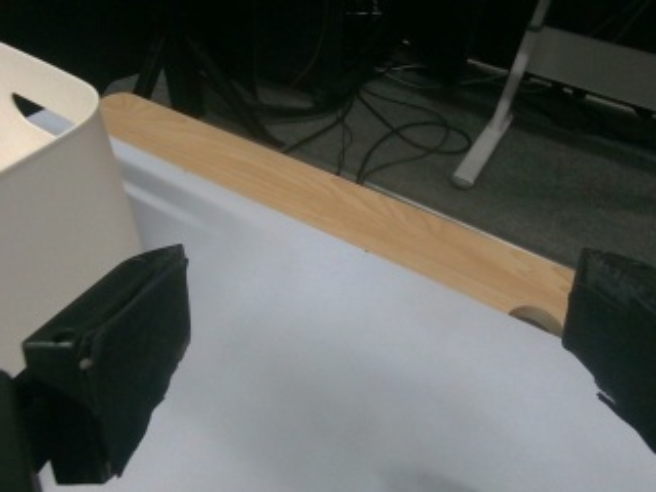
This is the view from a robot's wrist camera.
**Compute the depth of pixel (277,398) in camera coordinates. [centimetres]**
29.6 cm.

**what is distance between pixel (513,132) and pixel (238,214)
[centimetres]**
153.4 cm.

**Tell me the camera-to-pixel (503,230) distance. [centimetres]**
132.7 cm.

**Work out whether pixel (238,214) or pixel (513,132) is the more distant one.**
Pixel (513,132).

